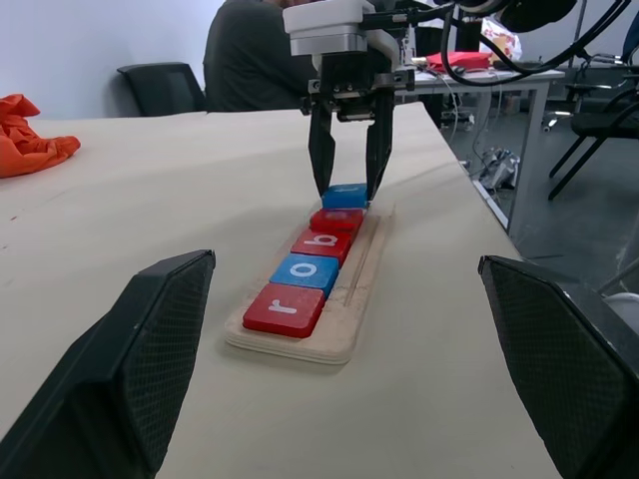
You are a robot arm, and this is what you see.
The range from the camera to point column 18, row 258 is 27.4 cm.
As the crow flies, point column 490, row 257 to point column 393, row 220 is 20.2 cm.
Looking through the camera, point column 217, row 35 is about 93.6 cm away.
